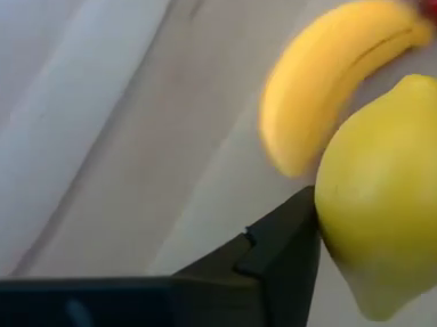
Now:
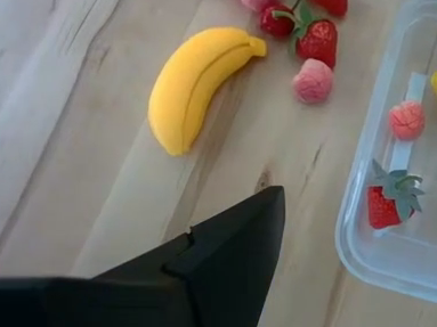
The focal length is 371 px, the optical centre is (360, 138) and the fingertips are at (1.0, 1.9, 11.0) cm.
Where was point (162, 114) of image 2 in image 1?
[283, 122]
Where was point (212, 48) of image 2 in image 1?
[362, 35]
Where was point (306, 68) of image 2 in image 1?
out of view
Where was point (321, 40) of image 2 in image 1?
out of view
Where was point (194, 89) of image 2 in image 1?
[330, 93]
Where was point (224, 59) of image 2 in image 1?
[374, 53]
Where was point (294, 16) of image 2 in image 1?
out of view
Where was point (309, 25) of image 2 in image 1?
out of view
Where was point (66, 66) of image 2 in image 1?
[145, 11]
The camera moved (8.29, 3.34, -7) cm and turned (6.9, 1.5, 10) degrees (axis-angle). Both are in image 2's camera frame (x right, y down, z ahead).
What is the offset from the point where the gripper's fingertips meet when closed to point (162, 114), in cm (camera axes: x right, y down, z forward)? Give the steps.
In image 1: (283, 122)
Lens distortion: small
Without the rotation = (283, 122) rotated by (-6.9, -1.5, -10) degrees = (275, 181)
Shift in x = 275 - 162 = 113 px
Pixels from centre = 275 - 360 = -85 px
Depth = (focal length × move right - pixels from centre × move ahead) / shift = (371 × 8.29 - (-85) × (-7)) / 113 = (3075.59 - 595) / 113 = 2480.59 / 113 = 22.0 cm
Right of the camera = (x - centre x) × depth / focal length = (162 - 360) × 22.0 / 371 = -11.7 cm
Down from the camera = (y - centre y) × depth / focal length = (114 - 138) × 22.0 / 371 = -1.4 cm
Offset = (right, down, depth) - fingertips = (-11.7, -1.4, 22.0) - (1.0, 1.9, 11.0) = (-12.7, -3.3, 11.0) cm
Would closing now pinch that exact spot? no
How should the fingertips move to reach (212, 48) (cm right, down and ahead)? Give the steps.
In image 1: (362, 35)
Lens distortion: small
Without the rotation = (362, 35) rotated by (-6.9, -1.5, -10) degrees = (339, 84)
Shift in x = 339 - 212 = 127 px
Pixels from centre = 339 - 360 = -21 px
Depth = (focal length × move right - pixels from centre × move ahead) / shift = (371 × 8.29 - (-21) × (-7)) / 127 = (3075.59 - 147) / 127 = 2928.59 / 127 = 23.1 cm
Right of the camera = (x - centre x) × depth / focal length = (212 - 360) × 23.1 / 371 = -9.2 cm
Down from the camera = (y - centre y) × depth / focal length = (48 - 138) × 23.1 / 371 = -5.6 cm
Offset = (right, down, depth) - fingertips = (-9.2, -5.6, 23.1) - (1.0, 1.9, 11.0) = (-10.2, -7.5, 12.1) cm
Would closing now pinch that exact spot? no
